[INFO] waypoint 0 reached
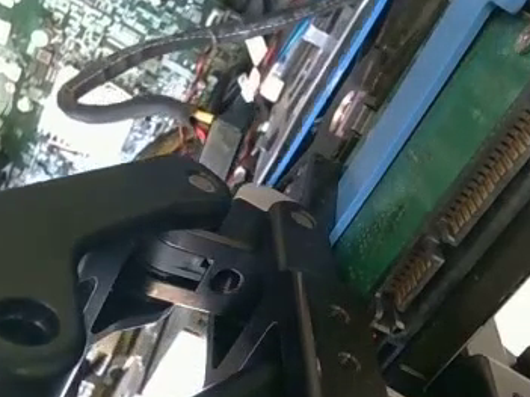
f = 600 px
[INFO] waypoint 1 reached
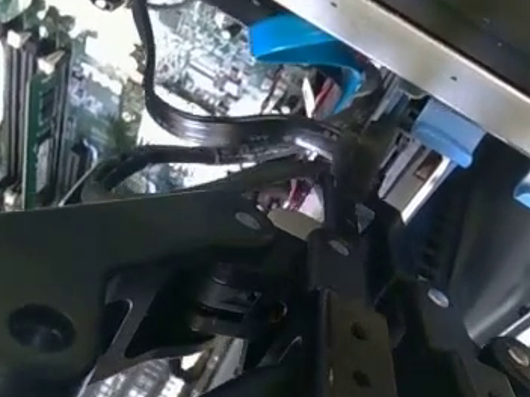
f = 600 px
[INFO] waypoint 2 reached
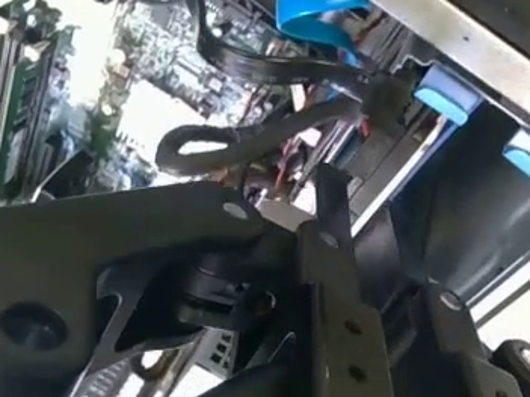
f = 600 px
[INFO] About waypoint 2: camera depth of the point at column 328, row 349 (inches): 3.3
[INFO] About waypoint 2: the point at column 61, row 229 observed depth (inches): 3.5
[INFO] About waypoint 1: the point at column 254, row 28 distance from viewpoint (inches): 5.8
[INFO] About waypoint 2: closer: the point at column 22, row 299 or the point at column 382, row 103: point at column 22, row 299
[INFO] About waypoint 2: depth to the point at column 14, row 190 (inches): 17.5
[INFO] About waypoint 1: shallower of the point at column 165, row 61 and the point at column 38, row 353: point at column 38, row 353
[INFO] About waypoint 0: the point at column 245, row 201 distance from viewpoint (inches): 4.7
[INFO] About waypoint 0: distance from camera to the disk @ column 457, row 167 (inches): 3.9
